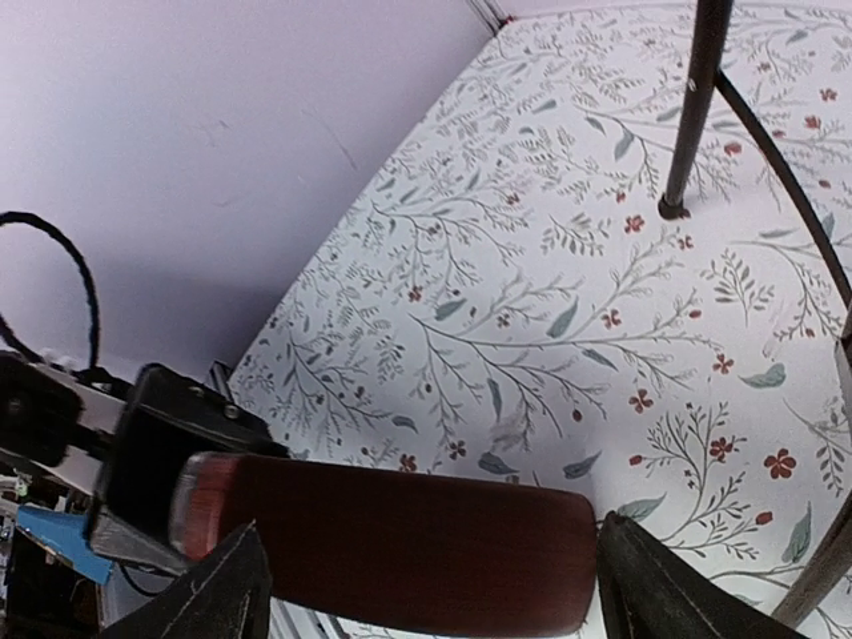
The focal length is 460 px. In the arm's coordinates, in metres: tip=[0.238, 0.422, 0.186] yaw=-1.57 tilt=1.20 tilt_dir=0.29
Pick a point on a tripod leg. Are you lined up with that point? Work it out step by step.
Tripod leg: at (696, 100)
Where the gripper would land, going straight down: (628, 569)
Error right in the picture ~ 0.116 m
Error up in the picture ~ 0.150 m
Picture right, in the arm's axes = (cos(yaw), sin(yaw)) = (cos(-1.57), sin(-1.57)) = (0.001, -1.000)
Picture up, in the arm's axes = (-sin(yaw), cos(yaw)) = (1.000, 0.001)
Move = error right * picture right + error up * picture up = 0.116 * (0.001, -1.000) + 0.150 * (1.000, 0.001) = (0.150, -0.116) m
Goal = tip + move = (0.238, 0.422) + (0.150, -0.116) = (0.388, 0.306) m
Distance to move = sqrt(0.150**2 + (-0.116)**2) = 0.190 m
Lined up (within 0.02 m)? 0.190 >= 0.02, so no
